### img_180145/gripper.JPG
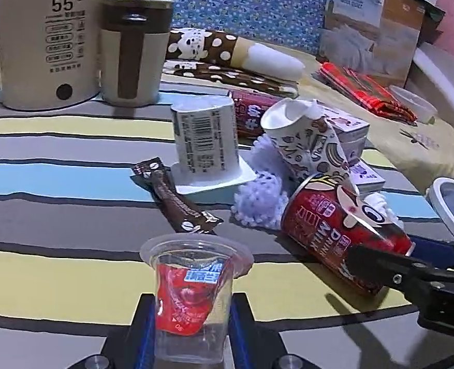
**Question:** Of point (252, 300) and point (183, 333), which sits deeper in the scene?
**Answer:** Point (252, 300)

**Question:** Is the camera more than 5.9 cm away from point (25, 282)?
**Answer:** Yep

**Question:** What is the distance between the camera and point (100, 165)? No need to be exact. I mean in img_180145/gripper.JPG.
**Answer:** 26 cm

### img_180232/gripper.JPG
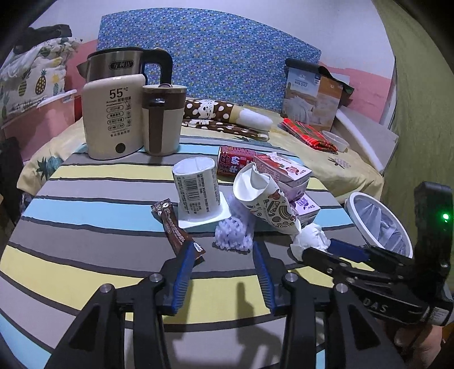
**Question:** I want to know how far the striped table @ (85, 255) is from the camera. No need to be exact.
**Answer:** 14 cm

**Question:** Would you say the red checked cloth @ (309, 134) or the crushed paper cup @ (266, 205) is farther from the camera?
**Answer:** The red checked cloth

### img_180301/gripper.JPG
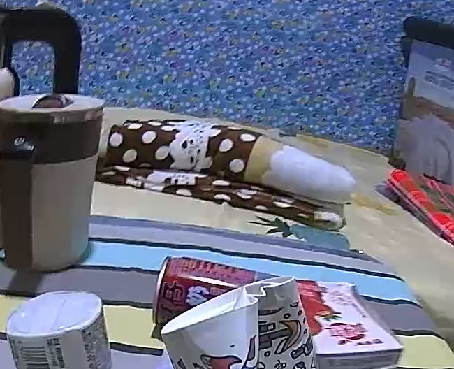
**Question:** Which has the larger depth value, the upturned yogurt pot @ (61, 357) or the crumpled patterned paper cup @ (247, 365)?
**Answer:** The upturned yogurt pot

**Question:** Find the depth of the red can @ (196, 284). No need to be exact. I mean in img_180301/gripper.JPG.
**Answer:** 27 cm

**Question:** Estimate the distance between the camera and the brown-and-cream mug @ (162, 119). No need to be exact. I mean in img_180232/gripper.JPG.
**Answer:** 24 cm

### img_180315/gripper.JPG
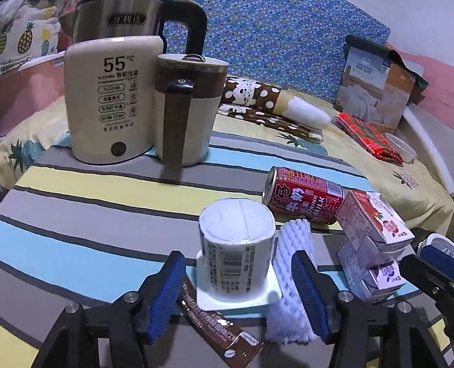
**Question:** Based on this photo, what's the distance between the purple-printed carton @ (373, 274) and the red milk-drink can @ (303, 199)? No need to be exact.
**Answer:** 10 cm

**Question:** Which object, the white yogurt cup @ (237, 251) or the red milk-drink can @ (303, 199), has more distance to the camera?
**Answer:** The red milk-drink can

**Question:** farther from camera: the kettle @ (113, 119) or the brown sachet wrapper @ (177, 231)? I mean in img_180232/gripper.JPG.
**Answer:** The kettle

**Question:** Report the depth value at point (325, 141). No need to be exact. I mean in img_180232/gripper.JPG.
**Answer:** 84 cm

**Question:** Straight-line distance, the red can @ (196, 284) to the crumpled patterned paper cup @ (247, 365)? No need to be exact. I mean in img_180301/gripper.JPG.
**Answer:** 16 cm

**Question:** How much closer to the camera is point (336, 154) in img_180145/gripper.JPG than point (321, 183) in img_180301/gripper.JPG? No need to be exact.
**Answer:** 52 cm

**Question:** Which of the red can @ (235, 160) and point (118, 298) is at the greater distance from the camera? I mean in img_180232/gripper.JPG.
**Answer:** The red can @ (235, 160)

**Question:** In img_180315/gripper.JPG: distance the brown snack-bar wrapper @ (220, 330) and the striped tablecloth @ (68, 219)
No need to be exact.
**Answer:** 17 cm

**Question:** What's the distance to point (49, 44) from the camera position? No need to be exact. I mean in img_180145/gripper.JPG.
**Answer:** 29 cm

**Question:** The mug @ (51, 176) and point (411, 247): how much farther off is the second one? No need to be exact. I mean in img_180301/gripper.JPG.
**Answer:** 45 cm

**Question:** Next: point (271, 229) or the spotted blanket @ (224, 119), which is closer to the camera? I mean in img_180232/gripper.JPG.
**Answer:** Point (271, 229)

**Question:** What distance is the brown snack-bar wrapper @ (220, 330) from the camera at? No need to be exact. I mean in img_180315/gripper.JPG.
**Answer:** 12 cm

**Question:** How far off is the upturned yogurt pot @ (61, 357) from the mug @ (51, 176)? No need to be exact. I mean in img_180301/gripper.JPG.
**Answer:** 17 cm

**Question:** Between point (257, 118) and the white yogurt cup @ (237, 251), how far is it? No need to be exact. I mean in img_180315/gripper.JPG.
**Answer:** 62 cm

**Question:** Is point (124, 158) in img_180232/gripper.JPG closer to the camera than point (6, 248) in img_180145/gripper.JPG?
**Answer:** Nope

